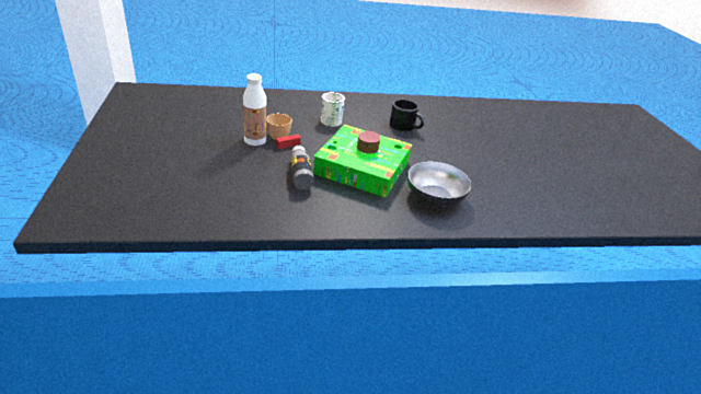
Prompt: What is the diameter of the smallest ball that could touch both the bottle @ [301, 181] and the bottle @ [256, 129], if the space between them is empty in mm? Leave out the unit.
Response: 94

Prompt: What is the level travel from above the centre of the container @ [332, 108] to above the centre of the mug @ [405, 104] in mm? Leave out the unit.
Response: 193

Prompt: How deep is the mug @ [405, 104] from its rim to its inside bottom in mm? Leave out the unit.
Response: 59

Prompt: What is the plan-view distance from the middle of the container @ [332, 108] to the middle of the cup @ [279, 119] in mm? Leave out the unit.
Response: 164

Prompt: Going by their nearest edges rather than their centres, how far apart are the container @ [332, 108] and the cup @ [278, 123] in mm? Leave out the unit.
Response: 105

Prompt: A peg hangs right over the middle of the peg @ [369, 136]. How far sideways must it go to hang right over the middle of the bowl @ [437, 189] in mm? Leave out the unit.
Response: 180

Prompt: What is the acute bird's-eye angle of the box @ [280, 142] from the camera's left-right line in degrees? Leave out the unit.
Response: 31

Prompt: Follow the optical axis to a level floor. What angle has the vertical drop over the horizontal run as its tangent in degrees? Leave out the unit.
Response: 36

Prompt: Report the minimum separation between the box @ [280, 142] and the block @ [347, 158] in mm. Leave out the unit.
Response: 81

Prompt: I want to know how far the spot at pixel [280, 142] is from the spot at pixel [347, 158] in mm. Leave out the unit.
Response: 182

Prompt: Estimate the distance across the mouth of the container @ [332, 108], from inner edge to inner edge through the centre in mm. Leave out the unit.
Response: 52

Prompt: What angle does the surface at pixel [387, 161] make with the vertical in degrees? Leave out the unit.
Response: 90

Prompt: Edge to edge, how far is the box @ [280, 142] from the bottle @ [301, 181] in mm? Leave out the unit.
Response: 51

